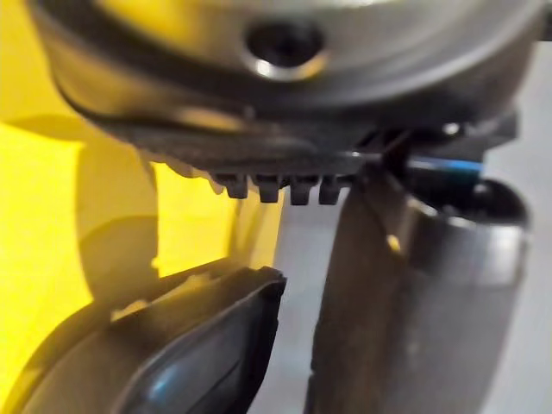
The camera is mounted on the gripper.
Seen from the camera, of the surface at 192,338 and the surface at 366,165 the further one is the surface at 192,338.
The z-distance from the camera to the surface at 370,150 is 0.062 m.
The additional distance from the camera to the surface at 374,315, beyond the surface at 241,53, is 0.021 m.
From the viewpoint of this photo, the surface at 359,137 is 0.056 m away.
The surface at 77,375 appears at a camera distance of 0.088 m.
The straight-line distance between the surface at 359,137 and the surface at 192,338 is 0.099 m.
